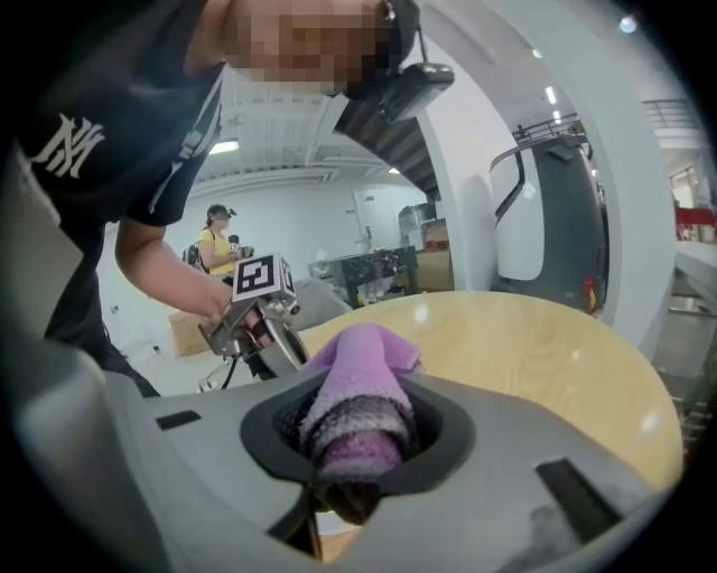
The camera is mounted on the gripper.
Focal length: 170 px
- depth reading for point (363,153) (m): 2.50
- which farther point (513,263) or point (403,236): point (403,236)
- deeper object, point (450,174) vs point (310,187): point (310,187)
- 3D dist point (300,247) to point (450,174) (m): 2.68
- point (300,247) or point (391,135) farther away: point (300,247)
